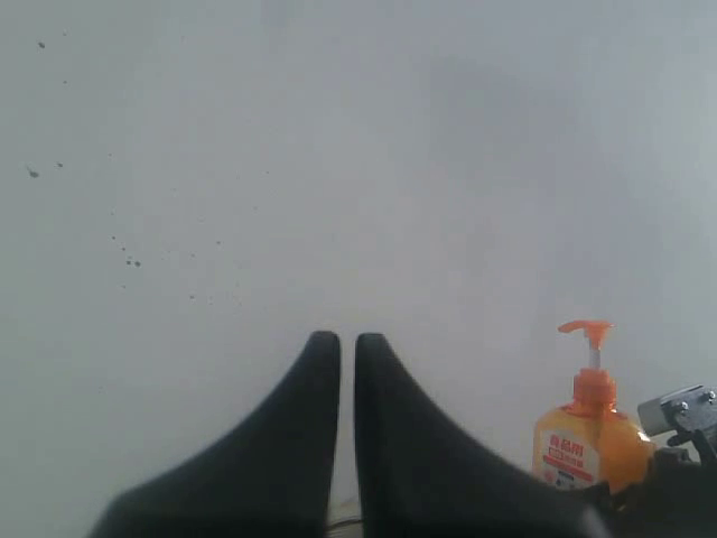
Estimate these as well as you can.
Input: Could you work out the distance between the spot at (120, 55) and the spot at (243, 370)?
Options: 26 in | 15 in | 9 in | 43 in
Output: 15 in
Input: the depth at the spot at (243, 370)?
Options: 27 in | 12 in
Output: 27 in
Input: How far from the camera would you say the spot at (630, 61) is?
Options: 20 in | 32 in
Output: 32 in
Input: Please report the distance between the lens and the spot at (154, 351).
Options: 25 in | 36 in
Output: 25 in
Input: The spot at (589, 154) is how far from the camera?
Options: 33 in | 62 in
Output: 33 in
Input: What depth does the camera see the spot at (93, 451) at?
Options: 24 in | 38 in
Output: 24 in
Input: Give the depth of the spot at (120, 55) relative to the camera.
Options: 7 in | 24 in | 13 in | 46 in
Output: 24 in
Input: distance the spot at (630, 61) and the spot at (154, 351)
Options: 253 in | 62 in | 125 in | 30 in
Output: 30 in
